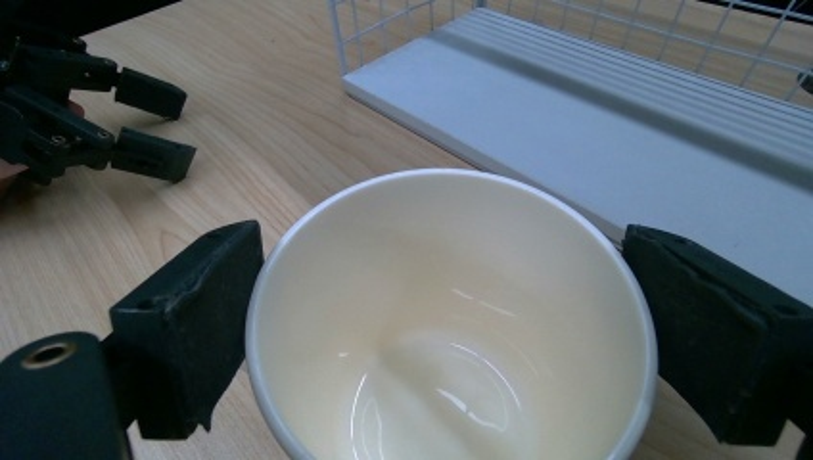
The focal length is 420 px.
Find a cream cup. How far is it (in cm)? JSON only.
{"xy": [451, 317], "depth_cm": 12.8}
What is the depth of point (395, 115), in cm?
27.4
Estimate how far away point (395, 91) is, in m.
0.279
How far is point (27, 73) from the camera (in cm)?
23.0
